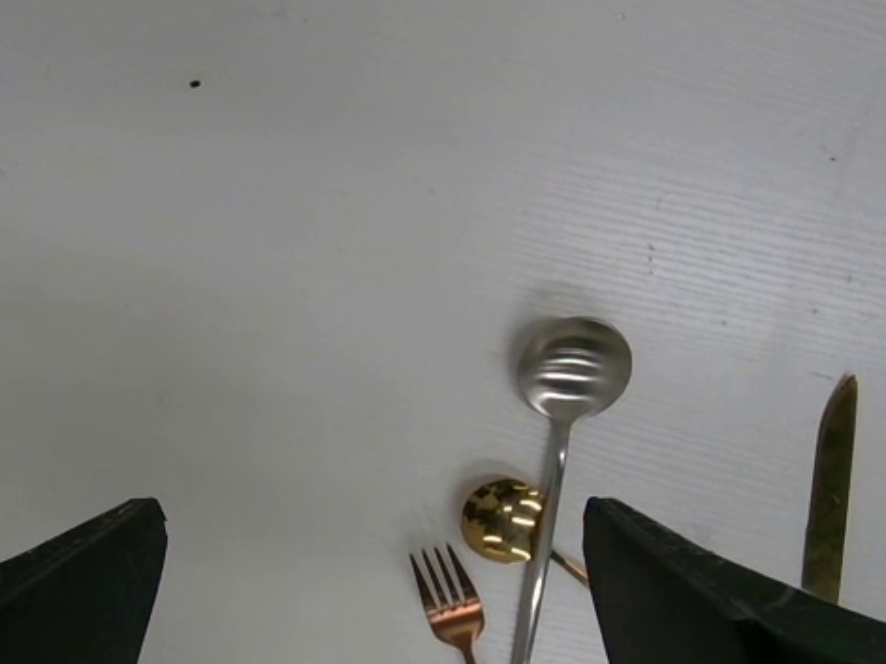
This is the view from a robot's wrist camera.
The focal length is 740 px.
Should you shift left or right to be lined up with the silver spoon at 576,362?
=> right
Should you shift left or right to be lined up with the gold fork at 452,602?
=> right
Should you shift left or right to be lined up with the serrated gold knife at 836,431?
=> right
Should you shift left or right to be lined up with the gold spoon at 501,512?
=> right
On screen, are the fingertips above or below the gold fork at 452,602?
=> above
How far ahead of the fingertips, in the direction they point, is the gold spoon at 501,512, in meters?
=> 0.099
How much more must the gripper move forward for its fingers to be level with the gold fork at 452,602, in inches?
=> 3.0
